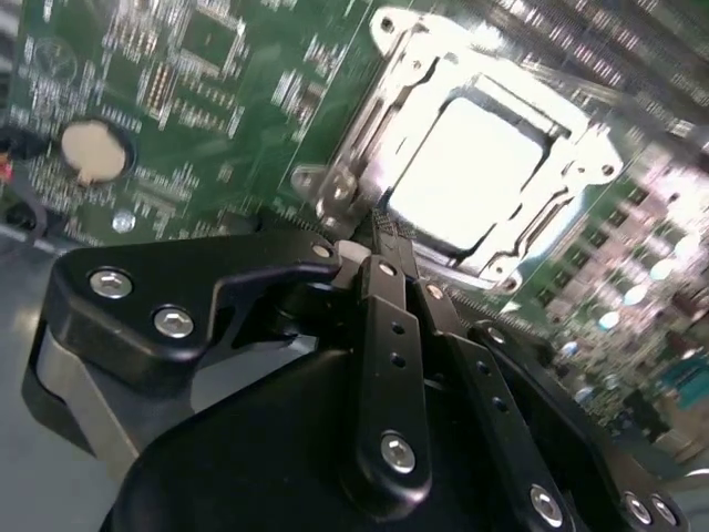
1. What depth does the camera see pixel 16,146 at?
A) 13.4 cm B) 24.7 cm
A
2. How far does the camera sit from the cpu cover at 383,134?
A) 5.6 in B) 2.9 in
A
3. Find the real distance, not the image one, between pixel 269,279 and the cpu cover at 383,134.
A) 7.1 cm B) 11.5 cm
A
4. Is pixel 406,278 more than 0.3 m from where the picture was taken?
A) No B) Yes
A
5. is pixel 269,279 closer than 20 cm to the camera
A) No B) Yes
B
